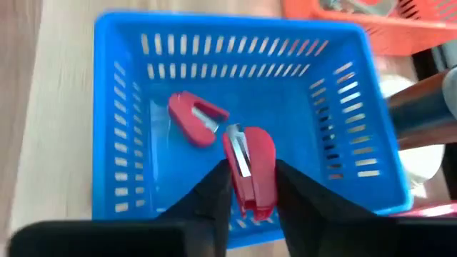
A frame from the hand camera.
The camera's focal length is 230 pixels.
Please give distance of the red basket near (419, 27) from the small red stapler near (196, 114). Give it in inches. Leave out the unit. 6.5
Am I right that the small red stapler near (196, 114) is wider than 3 inches? (Y/N) N.
camera to the blue basket near (283, 71) distance pls
Give it in inches. Leave out the unit. 6.8
